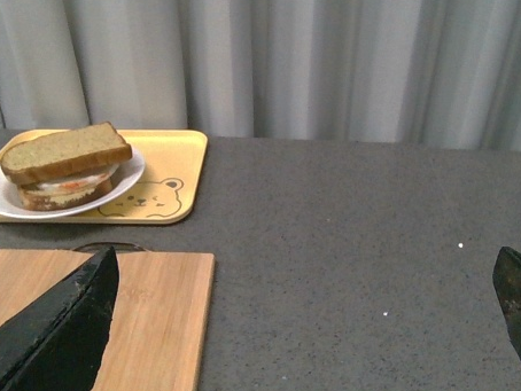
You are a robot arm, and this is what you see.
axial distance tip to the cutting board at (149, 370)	6 inches
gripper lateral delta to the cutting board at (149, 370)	4 inches left
